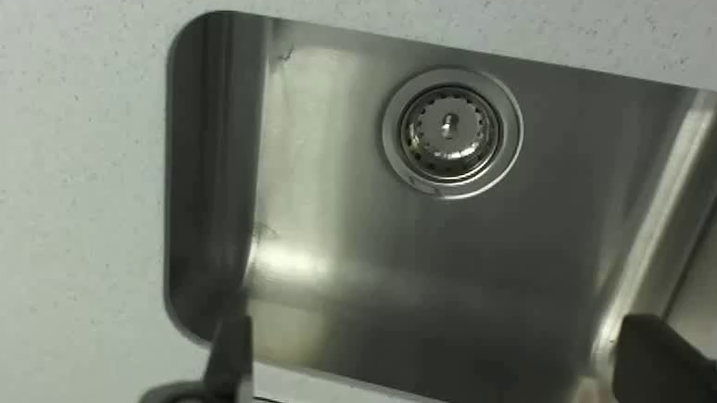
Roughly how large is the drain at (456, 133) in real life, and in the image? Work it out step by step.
True size ≈ 11.4 cm
Edges: (383, 133), (520, 133)
Size in pixels = 520 - 383 = 137 px
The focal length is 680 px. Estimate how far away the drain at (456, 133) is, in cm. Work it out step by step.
Depth = focal length × true size / size in pixels = 680 × 11.4 / 137 = 56.6 cm
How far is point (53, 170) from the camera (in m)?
0.50
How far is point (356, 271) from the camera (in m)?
0.66
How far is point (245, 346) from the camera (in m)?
0.14
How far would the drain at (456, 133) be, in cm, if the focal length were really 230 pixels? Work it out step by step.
Depth = focal length × true size / size in pixels = 230 × 11.4 / 137 = 19.1 cm
